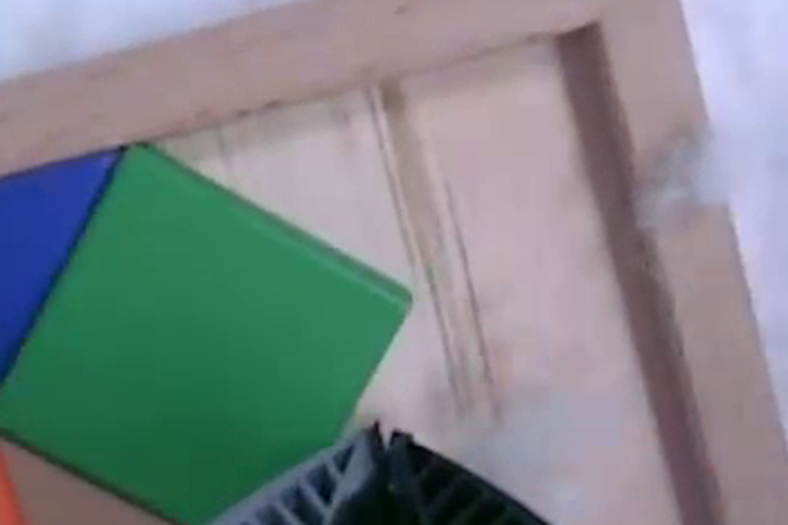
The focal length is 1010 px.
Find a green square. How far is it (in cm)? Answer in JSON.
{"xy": [203, 350], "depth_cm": 11.3}
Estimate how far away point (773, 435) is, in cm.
12.4
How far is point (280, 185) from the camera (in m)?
0.116
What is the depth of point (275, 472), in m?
0.116
